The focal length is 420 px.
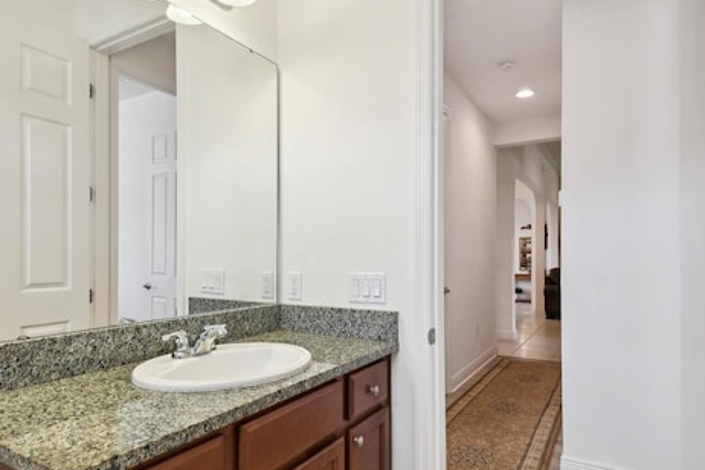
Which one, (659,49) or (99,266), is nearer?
(99,266)

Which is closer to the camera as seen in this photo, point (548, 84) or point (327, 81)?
point (327, 81)

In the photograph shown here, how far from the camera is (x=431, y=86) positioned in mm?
1537

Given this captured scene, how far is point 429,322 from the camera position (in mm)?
1508

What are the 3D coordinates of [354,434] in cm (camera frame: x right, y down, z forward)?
(1, 64, 135)

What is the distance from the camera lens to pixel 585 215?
2.26 metres

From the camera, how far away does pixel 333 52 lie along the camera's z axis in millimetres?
1755

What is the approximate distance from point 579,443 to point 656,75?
1.96 m

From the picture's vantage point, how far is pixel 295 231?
1826mm

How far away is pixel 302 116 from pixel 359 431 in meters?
1.26

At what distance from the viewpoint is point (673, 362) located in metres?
2.02

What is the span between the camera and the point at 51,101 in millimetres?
1195

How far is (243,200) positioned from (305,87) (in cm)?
55

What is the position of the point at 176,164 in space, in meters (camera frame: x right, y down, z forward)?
(-0.65, -0.26, 1.57)

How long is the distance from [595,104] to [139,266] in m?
2.31

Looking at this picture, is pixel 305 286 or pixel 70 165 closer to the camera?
pixel 70 165

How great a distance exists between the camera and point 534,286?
7.94 metres

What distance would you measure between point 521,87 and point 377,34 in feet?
8.94

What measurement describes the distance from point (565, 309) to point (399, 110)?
5.03ft

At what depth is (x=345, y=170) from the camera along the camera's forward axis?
169 centimetres

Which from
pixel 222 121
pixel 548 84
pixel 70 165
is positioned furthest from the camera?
pixel 548 84

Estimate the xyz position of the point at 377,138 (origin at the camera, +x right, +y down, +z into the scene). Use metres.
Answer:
(0.10, -0.37, 1.62)

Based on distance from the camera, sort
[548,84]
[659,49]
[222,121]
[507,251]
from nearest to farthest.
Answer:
1. [222,121]
2. [659,49]
3. [548,84]
4. [507,251]
